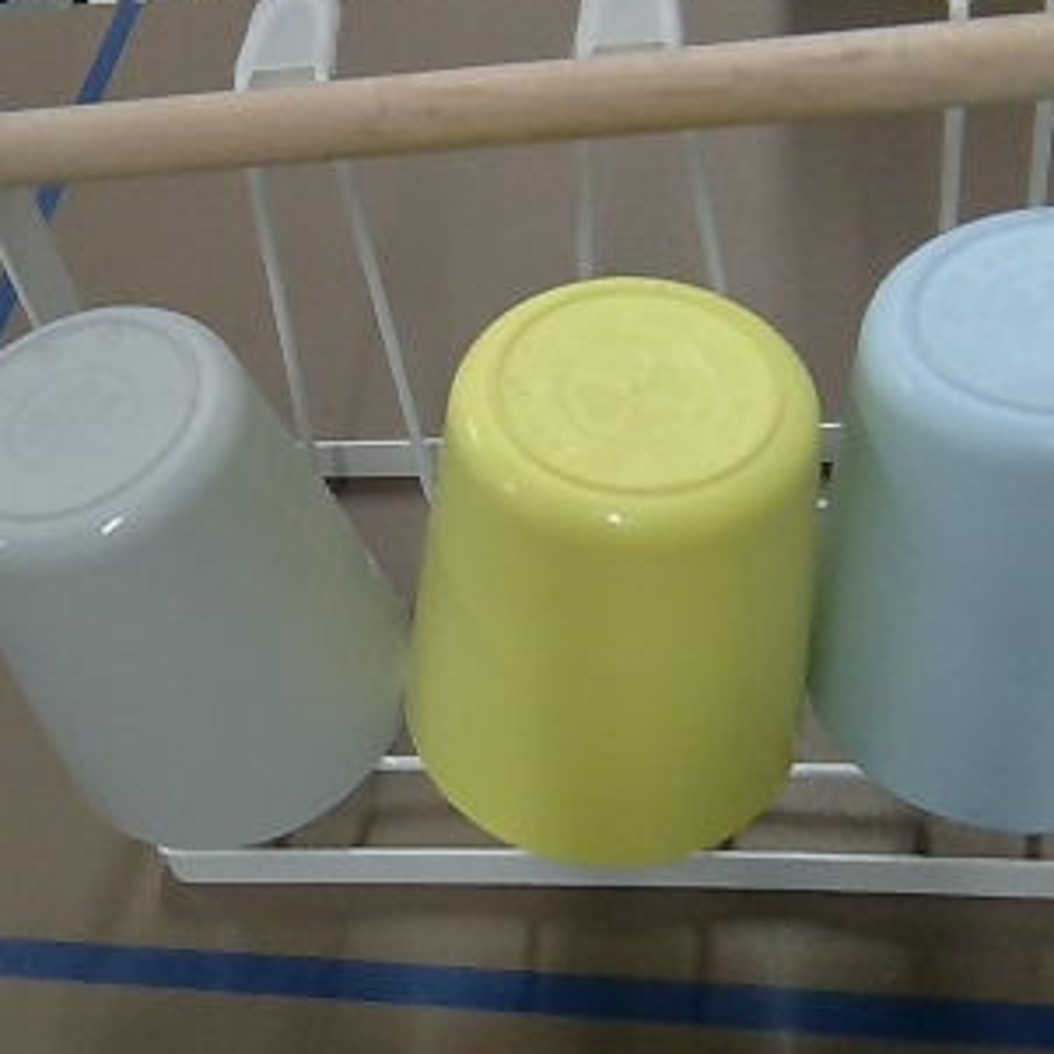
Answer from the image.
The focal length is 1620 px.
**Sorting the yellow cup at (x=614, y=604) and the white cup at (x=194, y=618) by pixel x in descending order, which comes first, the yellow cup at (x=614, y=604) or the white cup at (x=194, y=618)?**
the yellow cup

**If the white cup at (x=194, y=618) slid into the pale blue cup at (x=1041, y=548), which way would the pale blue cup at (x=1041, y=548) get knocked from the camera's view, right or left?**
right

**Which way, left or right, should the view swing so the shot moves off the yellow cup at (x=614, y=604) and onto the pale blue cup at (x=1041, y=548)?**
right

